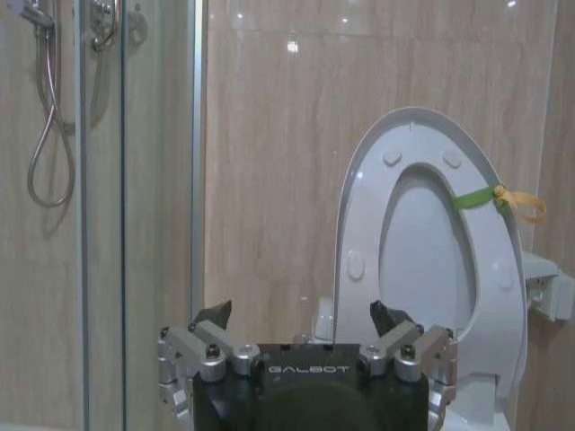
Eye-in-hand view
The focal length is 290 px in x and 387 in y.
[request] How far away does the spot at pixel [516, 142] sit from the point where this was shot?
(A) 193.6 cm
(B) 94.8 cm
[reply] B
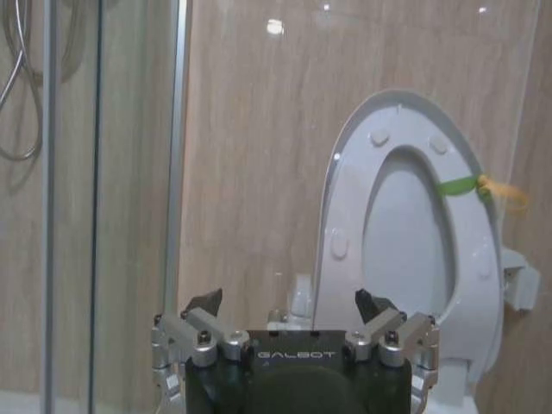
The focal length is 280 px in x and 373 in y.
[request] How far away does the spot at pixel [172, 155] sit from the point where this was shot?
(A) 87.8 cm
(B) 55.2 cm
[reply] A
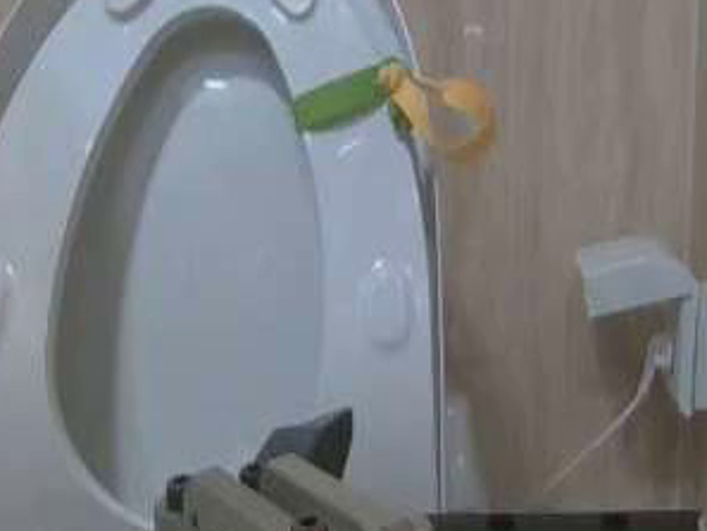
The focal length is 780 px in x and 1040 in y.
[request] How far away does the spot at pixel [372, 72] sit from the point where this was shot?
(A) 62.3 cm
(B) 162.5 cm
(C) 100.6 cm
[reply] A
